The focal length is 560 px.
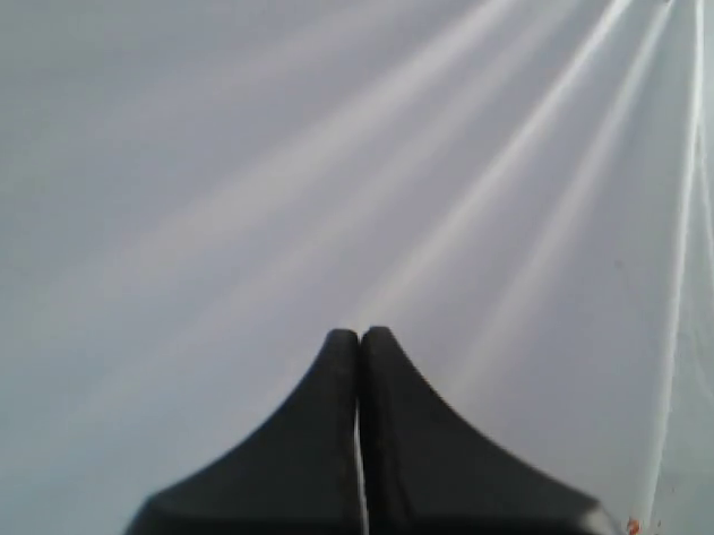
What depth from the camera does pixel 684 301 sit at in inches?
26.45

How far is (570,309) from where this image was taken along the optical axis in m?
0.655

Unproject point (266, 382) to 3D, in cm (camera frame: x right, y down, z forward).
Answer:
(-9.4, 12.0, 58.5)

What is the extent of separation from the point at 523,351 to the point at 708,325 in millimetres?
232

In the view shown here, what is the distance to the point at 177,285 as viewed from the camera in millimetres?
555

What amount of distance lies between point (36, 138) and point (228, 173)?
17.3 centimetres

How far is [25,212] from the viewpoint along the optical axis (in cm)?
52.2

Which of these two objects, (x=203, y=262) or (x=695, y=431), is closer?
(x=203, y=262)

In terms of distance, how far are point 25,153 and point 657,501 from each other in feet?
2.613

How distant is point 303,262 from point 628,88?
42.0cm

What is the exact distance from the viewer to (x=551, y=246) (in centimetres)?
64.3

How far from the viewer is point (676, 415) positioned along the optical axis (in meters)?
0.690

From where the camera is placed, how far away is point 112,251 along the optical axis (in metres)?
0.538

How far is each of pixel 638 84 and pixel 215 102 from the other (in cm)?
47.3

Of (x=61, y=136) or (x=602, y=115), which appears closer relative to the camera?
(x=61, y=136)

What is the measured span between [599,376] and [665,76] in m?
0.357

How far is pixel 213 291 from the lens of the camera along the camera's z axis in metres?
0.563

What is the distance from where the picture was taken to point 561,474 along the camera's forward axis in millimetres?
682

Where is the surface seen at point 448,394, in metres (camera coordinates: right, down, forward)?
(0.104, 0.143, 0.642)

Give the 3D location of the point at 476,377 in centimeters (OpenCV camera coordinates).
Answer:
(13.8, 12.6, 65.2)

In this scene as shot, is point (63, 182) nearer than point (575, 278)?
Yes
